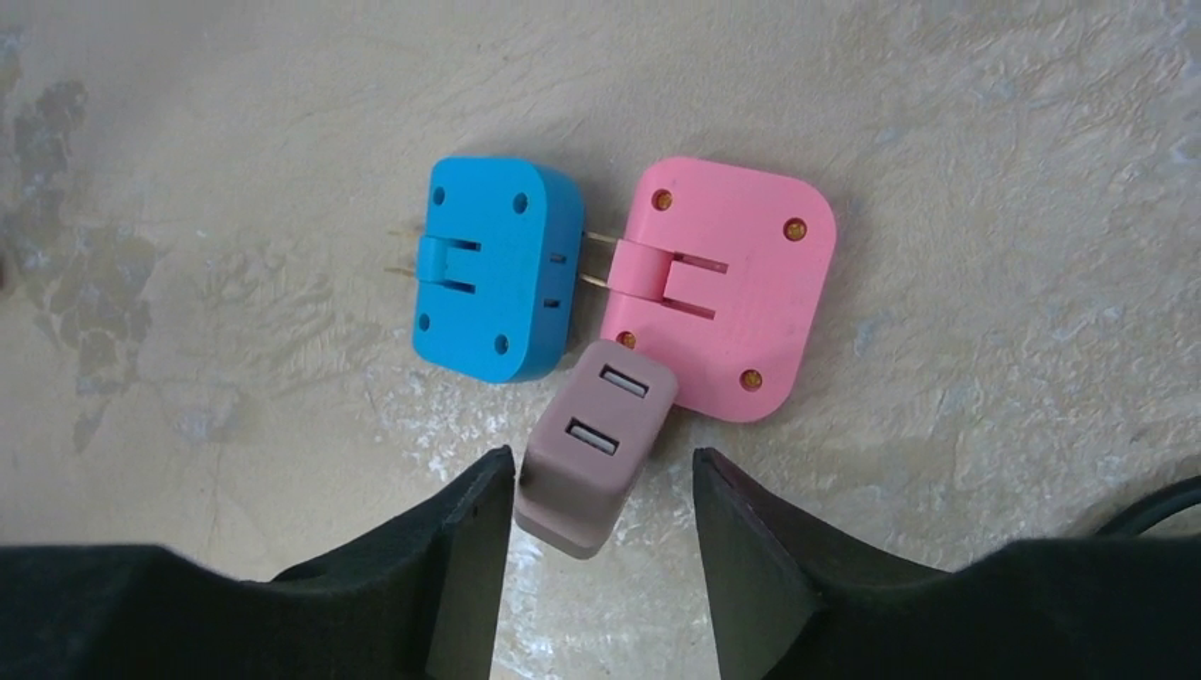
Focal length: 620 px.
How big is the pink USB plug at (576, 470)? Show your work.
Real size ≈ 5.0 cm
Edge pixels: (543, 540), (634, 353)
Size in pixels = √((634 − 543)² + (540 − 353)²) = 208 px
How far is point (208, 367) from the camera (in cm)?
25.7
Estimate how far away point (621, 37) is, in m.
0.18
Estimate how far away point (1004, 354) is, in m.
0.15
